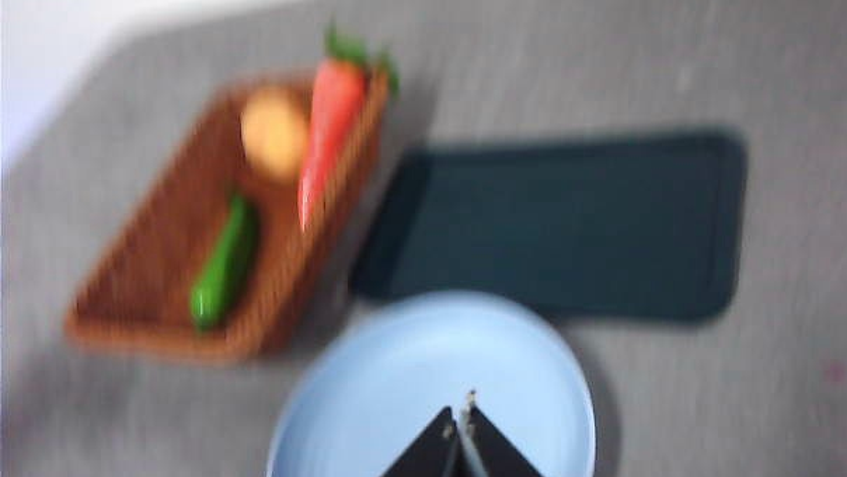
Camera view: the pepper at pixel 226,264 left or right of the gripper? Easy: left.
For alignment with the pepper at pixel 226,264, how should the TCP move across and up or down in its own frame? It's 18.0 centimeters left and 7.8 centimeters down in the gripper's frame.
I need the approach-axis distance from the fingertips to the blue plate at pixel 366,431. About 24.8 centimeters.
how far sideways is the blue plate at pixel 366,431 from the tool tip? Something like 6.1 centimeters left.
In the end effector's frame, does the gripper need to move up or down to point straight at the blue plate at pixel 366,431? Shift down.
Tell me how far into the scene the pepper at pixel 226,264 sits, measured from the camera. I'd say 48.8 centimeters.
